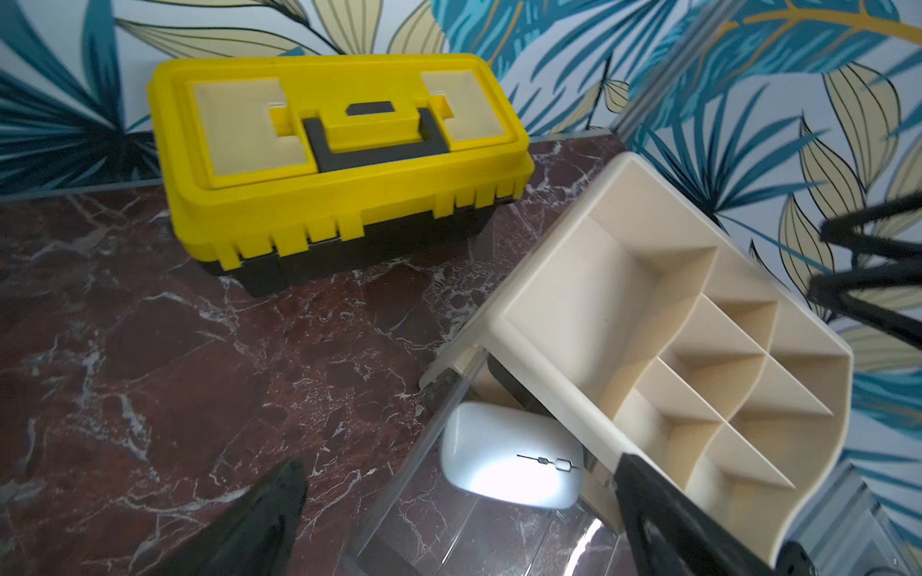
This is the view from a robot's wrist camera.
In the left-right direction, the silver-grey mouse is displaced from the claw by 3.5 centimetres to the right.
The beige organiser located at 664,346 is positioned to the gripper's right.
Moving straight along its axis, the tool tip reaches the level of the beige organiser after 9.8 centimetres.
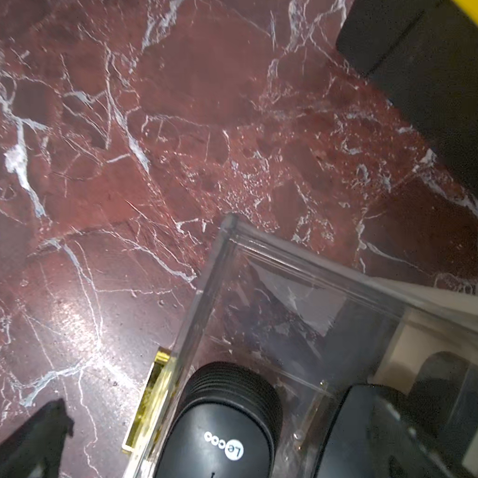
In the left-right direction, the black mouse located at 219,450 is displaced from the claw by 0.1 centimetres to the right.
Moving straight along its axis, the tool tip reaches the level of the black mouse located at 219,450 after 4.2 centimetres.
